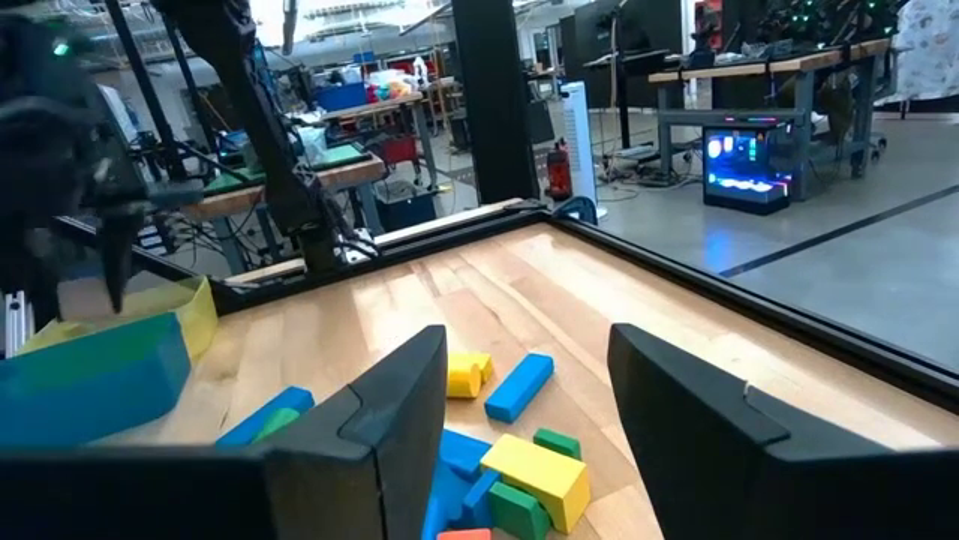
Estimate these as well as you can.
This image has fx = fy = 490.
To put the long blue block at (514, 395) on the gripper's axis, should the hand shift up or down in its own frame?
down
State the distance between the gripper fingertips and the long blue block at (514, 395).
288 mm
